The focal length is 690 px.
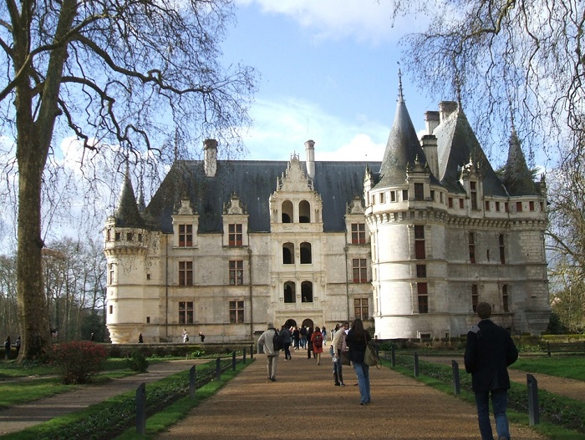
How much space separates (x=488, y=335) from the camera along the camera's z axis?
7.56m

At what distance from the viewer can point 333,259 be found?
44062 mm

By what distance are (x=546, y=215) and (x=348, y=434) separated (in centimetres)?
3697

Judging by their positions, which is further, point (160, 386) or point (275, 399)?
point (160, 386)

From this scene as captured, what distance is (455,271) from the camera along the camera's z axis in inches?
1610

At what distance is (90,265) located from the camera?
59.4 meters

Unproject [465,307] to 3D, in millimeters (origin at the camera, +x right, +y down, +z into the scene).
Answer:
(10273, 5223, 40812)

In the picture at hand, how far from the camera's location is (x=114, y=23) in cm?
1723

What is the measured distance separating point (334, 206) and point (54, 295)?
109ft

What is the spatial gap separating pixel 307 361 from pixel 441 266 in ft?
51.4

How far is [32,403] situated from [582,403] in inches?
395

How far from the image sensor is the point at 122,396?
13.6 meters

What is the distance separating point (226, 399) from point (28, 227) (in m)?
10.3

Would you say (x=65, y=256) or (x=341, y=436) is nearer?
(x=341, y=436)

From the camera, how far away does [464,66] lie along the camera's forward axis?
35.2 feet

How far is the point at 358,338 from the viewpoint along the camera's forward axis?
1280 cm

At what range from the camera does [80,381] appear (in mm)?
17031

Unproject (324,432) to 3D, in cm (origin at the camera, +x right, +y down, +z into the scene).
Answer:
(43, 287, 922)

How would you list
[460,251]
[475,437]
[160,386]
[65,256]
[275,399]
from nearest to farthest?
[475,437] → [275,399] → [160,386] → [460,251] → [65,256]

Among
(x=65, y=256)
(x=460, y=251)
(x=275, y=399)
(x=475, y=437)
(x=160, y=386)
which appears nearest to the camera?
(x=475, y=437)

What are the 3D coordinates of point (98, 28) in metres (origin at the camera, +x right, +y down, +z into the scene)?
(-4.84, -4.77, 17.09)

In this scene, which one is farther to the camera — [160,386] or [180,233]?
[180,233]

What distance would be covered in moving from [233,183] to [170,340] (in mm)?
11262
